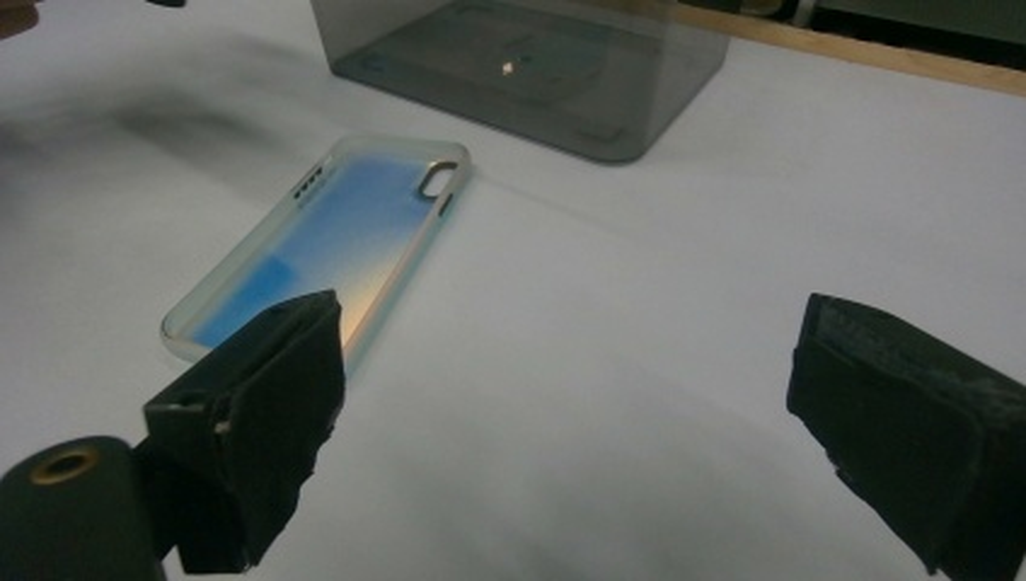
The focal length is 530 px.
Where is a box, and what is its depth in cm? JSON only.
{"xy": [574, 73], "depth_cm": 24.4}
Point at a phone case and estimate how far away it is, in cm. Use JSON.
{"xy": [339, 238], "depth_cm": 23.6}
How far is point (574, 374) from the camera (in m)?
0.186
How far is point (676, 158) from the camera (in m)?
0.274
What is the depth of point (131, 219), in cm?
24.9
